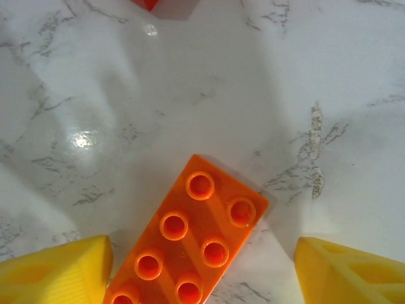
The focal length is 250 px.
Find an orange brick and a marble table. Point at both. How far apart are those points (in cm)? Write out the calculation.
Orange brick: pixel (191, 253), depth ≈ 8.6 cm
Marble table: pixel (316, 76), depth ≈ 9.3 cm
Gap across the image ≈ 7.9 cm
Depth gap = 9.3 - 8.6 = 0.7 cm
Distance = √(gap across the image² + depth gap²) = √(7.9² + 0.7²) = 7.9 cm
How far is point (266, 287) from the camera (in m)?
0.094
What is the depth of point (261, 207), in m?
0.086
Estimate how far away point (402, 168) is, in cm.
9.2
